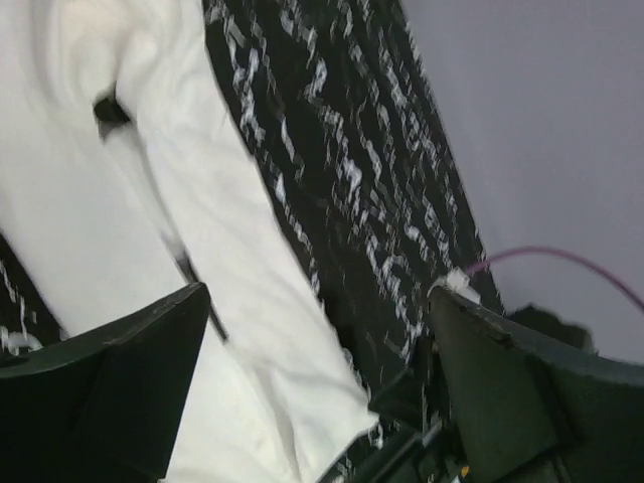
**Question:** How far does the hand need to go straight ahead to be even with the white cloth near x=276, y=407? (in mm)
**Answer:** 60 millimeters

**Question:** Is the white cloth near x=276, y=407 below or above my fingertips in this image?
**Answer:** below

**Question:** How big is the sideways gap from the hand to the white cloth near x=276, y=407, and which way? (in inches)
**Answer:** 2.0 inches left

